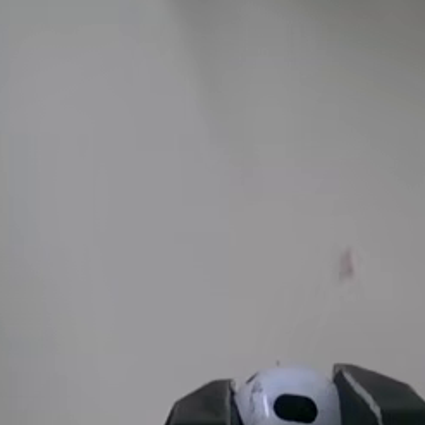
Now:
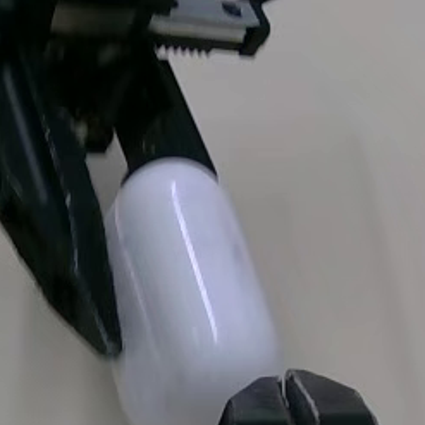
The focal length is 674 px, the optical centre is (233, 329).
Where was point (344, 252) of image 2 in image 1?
out of view
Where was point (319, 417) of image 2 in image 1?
on the gripper
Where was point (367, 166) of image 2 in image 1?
out of view
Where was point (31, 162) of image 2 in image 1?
out of view
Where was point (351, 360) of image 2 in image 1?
out of view
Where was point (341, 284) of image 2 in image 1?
out of view
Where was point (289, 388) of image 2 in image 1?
on the gripper
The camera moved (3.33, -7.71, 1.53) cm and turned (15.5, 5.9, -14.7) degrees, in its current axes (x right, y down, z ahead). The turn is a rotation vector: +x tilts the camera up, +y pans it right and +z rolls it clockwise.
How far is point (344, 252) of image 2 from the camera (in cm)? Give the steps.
In image 1: out of view, so can't triangulate
Depth ~ 27.0 cm
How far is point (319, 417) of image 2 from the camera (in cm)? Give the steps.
In image 1: it moves with the camera, so can't triangulate
Depth ~ 7.4 cm
